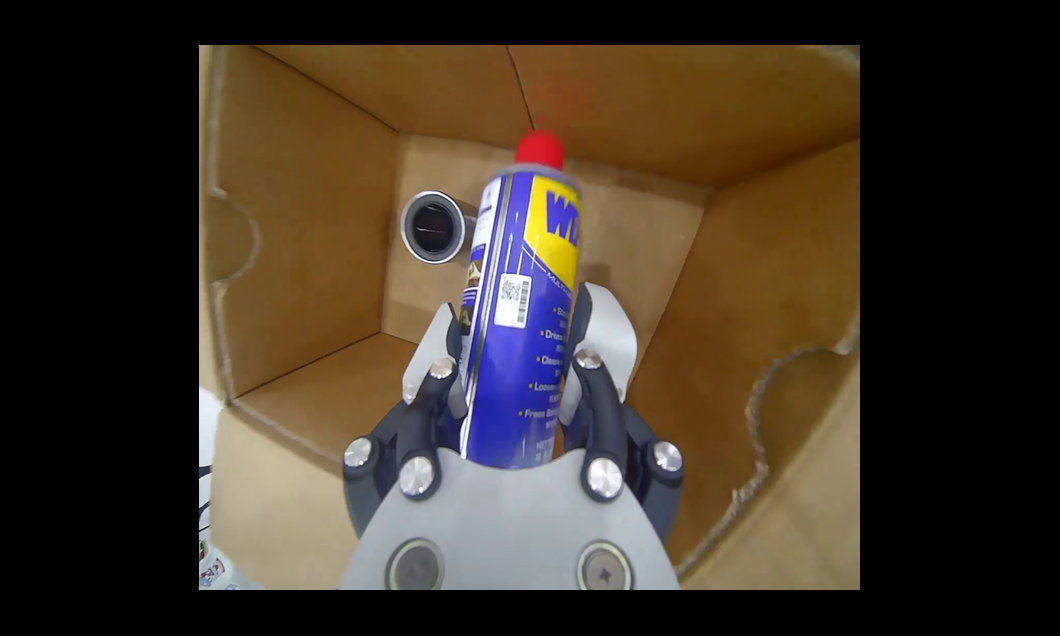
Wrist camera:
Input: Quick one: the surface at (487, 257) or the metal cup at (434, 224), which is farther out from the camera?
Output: The metal cup at (434, 224).
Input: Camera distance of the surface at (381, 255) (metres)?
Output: 0.255 meters.
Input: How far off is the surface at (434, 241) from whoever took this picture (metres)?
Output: 0.191 meters.
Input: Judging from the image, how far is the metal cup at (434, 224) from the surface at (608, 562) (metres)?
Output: 0.200 meters.
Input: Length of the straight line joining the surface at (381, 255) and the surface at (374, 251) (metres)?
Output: 0.010 meters.
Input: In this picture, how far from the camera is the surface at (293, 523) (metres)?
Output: 0.125 meters.
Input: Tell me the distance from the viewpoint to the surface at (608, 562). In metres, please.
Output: 0.044 meters.
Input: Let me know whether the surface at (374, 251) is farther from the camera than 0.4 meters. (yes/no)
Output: No.
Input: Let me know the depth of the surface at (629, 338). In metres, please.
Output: 0.090 meters.
